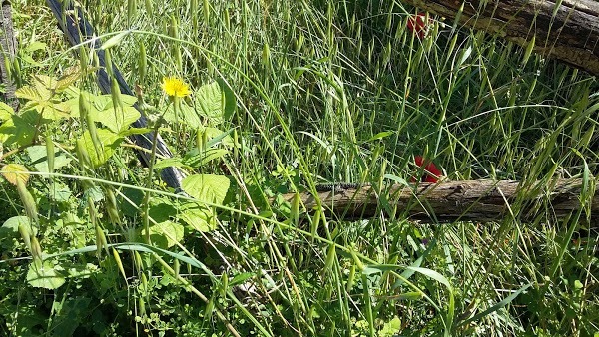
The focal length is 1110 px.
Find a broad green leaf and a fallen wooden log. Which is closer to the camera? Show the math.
Broad green leaf: at (206, 187), depth ≈ 197.3 cm
Fallen wooden log: at (456, 200), depth ≈ 217.7 cm
Comparison: 197.3 < 217.7
Closer to the camera: broad green leaf
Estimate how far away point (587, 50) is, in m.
2.361
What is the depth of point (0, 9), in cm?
249.4
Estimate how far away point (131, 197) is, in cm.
206.9
